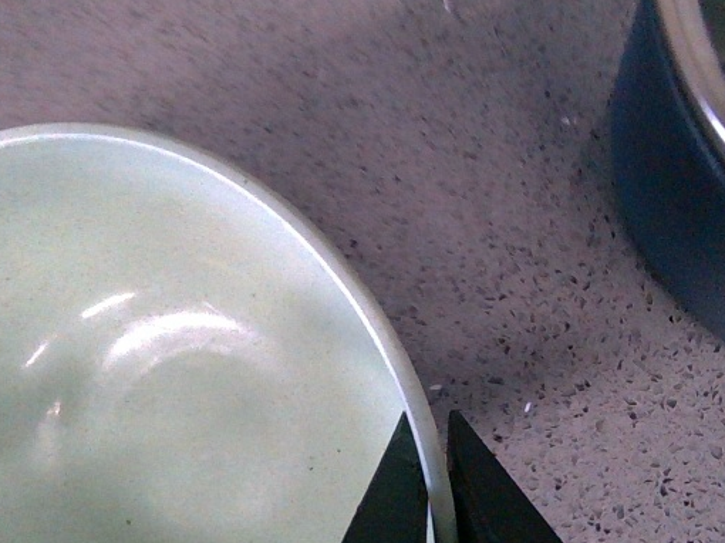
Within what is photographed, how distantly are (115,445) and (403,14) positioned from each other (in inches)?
6.45

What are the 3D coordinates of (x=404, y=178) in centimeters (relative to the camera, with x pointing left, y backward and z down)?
(-1.4, -18.9, -3.1)

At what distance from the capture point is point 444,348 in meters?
0.177

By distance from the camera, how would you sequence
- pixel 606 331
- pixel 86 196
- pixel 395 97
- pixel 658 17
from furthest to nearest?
pixel 395 97 > pixel 606 331 > pixel 86 196 > pixel 658 17

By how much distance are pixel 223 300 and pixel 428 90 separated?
0.102 m

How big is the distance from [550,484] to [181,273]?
0.393 feet

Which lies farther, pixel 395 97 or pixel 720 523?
pixel 395 97

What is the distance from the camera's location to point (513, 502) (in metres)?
0.074

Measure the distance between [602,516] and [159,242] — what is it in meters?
0.141

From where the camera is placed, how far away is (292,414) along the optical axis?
0.137 metres

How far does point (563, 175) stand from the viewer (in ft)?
0.575

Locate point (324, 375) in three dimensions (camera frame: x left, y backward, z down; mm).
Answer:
(9, -131, 24)

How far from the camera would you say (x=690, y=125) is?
0.088 meters

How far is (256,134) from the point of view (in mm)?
207

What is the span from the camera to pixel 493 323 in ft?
0.570

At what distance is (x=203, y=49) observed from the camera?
219 mm

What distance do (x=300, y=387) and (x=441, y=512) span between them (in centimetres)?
6.5

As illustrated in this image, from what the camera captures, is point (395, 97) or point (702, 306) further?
point (395, 97)

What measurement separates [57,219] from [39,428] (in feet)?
0.190

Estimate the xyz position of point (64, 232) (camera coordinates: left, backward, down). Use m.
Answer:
(0.069, -0.132, -0.009)

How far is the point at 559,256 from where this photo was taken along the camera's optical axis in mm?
172

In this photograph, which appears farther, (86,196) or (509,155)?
(509,155)

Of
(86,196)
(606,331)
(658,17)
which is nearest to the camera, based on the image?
(658,17)
